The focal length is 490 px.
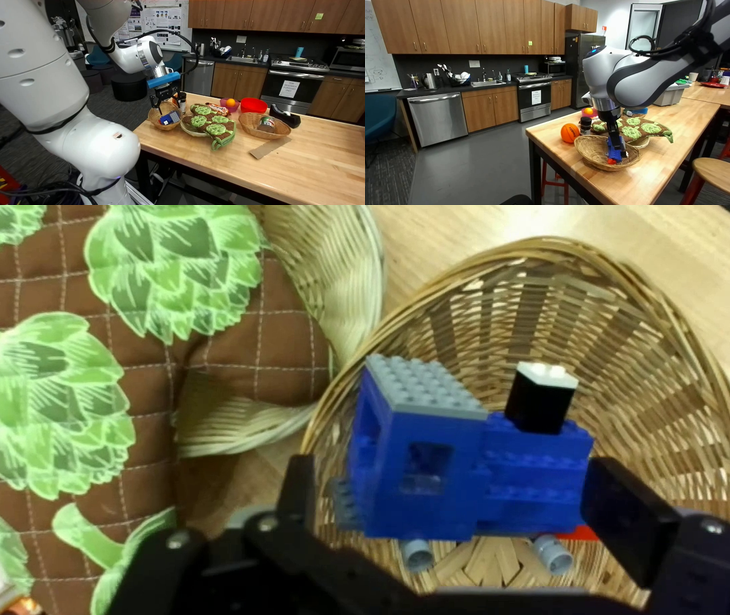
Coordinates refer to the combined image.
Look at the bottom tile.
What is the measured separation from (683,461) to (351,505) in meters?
0.13

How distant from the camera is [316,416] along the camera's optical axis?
20.8 centimetres

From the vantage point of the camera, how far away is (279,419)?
0.22 meters

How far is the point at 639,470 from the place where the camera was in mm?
215

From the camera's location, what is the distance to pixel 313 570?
0.296ft

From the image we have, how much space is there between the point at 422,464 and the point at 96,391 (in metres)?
0.14

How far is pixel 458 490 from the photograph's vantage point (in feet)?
0.56

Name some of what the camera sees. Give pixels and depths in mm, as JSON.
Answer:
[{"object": "basket", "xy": [640, 340], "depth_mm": 186}, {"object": "blue toy", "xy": [425, 472], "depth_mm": 175}]

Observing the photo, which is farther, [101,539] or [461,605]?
[101,539]

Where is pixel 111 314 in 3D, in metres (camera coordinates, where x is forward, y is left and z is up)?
(0.205, 0.105, 0.040)

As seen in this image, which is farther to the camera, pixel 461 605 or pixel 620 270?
pixel 620 270

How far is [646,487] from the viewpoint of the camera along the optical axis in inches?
5.35

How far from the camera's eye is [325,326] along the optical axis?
256 millimetres

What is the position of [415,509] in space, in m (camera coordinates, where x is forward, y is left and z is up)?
(0.171, -0.017, -0.035)

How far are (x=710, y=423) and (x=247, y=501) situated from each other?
219 millimetres

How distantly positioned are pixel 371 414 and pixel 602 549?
130 mm

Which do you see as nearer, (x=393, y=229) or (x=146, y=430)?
(x=146, y=430)

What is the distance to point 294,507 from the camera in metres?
0.12
